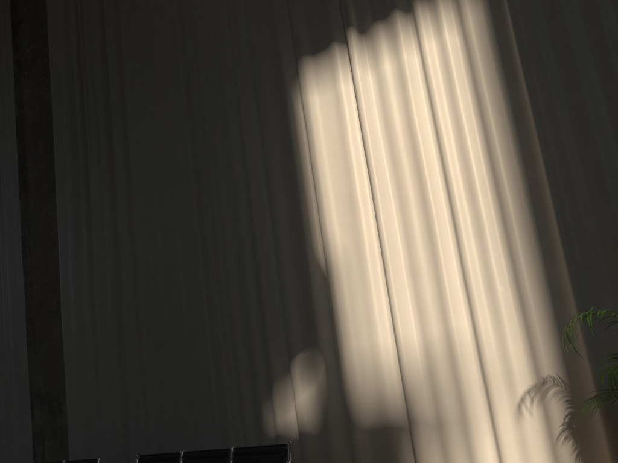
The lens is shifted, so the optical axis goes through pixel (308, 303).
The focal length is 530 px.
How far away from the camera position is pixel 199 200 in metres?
5.90

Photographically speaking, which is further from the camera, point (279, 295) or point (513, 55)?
point (279, 295)

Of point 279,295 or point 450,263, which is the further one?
point 279,295

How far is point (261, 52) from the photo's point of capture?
18.2 ft

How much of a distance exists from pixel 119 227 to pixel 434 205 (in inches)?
163

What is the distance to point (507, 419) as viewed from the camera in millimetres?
4007

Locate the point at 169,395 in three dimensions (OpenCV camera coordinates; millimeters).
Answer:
(-1563, 1035, 5958)

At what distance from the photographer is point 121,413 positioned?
631 centimetres

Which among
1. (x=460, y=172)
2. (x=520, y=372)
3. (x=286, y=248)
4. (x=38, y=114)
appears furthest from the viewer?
(x=38, y=114)

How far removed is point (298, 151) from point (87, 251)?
332cm

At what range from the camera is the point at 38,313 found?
774 centimetres

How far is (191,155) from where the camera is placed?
596 cm

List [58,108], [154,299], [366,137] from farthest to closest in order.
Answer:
[58,108]
[154,299]
[366,137]

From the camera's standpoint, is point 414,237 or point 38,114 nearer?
point 414,237

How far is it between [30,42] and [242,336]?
21.3 feet

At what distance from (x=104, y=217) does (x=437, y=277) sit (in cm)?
455

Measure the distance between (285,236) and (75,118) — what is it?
4.18m

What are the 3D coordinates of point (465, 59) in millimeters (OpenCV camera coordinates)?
(1305, -2035, 4435)

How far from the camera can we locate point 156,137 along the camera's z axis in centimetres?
635

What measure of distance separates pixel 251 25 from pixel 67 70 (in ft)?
11.0

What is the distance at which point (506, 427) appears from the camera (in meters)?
4.00

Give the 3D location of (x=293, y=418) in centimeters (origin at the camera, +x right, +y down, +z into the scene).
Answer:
(-15, 112, 514)

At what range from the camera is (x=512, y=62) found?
4.20 m
